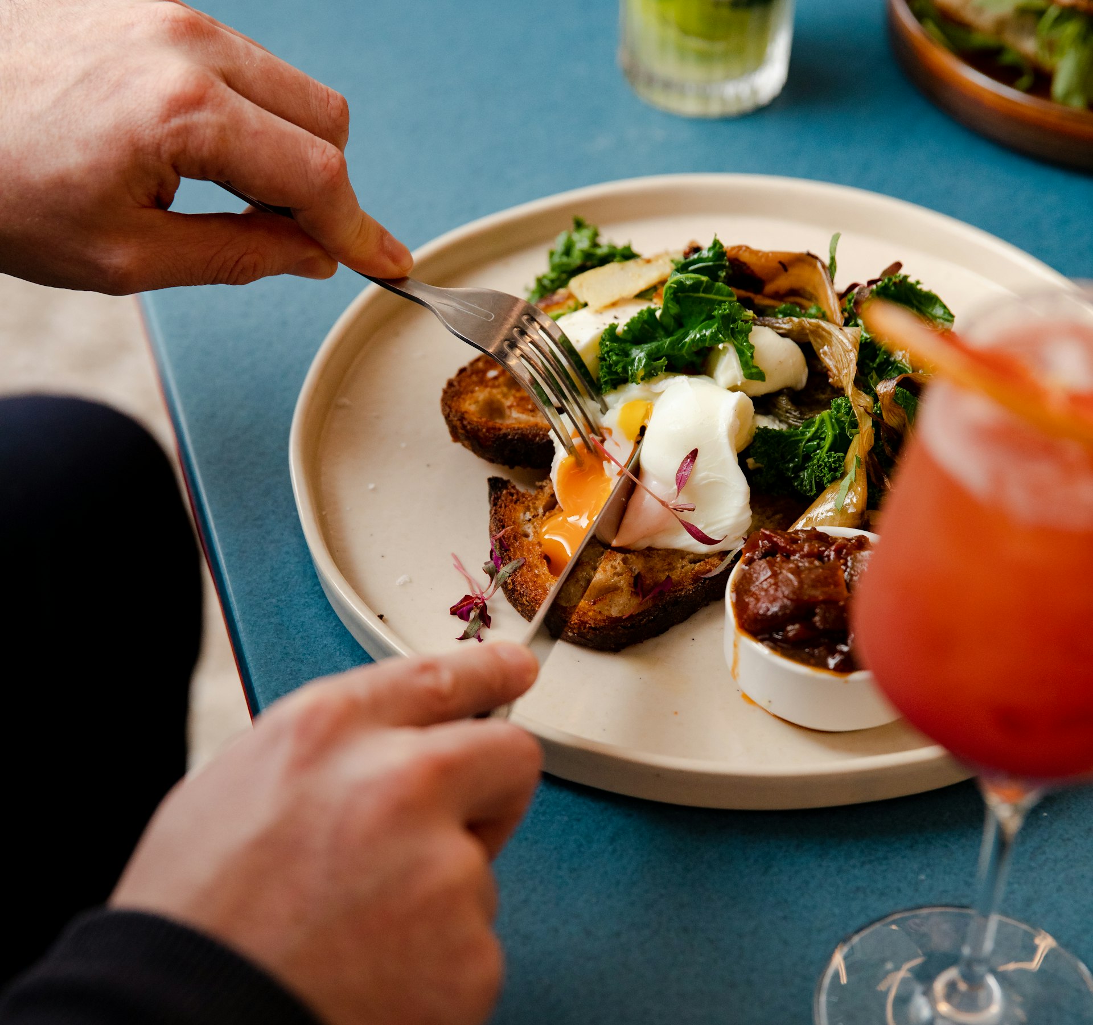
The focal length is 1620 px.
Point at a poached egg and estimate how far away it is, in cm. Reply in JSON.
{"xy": [662, 457], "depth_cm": 51.6}
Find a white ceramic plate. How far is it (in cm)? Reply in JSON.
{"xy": [443, 508], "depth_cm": 55.3}
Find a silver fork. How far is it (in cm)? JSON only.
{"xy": [508, 345], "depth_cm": 53.5}
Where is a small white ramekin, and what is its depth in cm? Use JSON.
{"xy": [804, 680], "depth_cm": 45.9}
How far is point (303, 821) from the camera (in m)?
0.373
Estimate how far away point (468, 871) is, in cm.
37.7
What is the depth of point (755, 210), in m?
0.650
